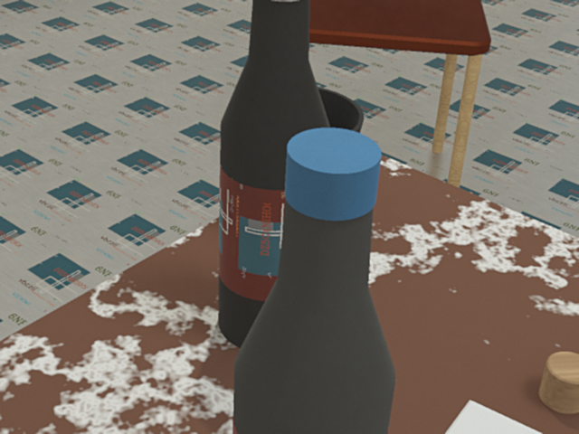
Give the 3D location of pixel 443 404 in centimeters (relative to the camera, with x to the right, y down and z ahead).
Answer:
(8.8, 10.7, 52.9)

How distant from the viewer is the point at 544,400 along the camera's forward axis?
1.744 feet

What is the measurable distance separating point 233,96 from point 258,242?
0.082 meters

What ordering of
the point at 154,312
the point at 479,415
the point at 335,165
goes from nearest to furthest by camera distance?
1. the point at 335,165
2. the point at 479,415
3. the point at 154,312

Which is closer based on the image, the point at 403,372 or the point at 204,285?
the point at 403,372

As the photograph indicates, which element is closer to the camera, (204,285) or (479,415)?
(479,415)

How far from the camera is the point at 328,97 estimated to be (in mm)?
676

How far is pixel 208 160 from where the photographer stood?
2.320 metres

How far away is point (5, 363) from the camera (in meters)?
0.539

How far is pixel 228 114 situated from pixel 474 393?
21.4 centimetres

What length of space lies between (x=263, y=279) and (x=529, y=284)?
0.205 meters

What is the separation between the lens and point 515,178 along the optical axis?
2322 mm

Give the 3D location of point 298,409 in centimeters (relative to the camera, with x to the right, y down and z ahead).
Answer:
(0.3, 6.6, 31.9)

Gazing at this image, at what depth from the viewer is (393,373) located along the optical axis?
34.0 cm

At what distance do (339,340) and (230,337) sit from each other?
256mm

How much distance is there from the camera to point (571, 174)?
92.74 inches

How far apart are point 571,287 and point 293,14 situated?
11.58 inches

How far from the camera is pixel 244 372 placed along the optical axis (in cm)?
33.3

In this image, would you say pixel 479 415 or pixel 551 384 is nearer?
pixel 479 415

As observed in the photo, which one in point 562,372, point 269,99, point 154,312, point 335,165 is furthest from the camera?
point 154,312

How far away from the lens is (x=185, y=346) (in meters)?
0.559

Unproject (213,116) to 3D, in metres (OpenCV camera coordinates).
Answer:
(-0.208, -0.274, 2.525)

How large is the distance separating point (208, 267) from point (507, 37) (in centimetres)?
268.9
